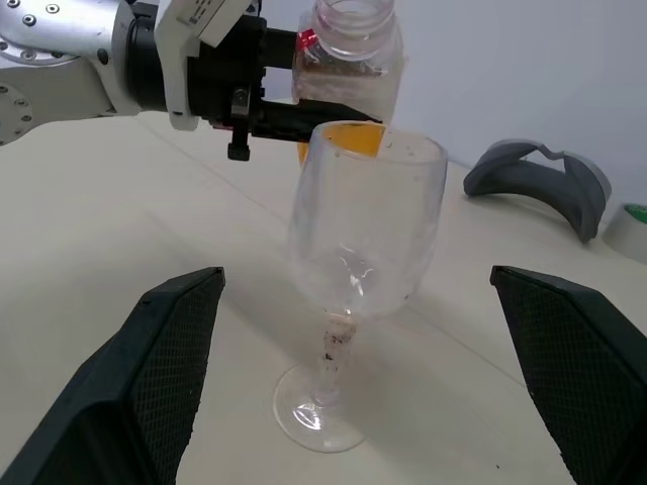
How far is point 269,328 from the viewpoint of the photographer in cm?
30.2

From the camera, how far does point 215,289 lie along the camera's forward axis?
98 mm

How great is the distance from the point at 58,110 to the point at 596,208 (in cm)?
54.5

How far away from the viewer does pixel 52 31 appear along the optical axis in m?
0.192

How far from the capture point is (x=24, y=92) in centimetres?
19.8

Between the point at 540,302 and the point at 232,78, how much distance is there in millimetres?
176

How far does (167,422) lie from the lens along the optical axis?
0.221 ft

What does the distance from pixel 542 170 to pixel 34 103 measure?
0.537 m

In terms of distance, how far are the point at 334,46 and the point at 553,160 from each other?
0.447 m

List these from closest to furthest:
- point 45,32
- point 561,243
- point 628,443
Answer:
point 628,443
point 45,32
point 561,243

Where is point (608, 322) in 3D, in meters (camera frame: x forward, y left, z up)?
(0.068, -0.049, -0.013)

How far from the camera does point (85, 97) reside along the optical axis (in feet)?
0.693

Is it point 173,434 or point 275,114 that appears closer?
point 173,434

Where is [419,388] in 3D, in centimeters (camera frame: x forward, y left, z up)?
(27.4, -6.8, -9.8)

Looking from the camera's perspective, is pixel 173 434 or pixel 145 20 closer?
pixel 173 434

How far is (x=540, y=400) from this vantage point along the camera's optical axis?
81mm

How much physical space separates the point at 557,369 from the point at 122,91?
22.8cm

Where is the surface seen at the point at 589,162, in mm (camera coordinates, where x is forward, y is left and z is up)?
(486, -330, 102)

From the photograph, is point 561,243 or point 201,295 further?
point 561,243

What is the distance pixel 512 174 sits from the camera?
0.529 metres

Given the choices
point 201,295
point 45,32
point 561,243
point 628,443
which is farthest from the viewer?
point 561,243

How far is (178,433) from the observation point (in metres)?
0.072
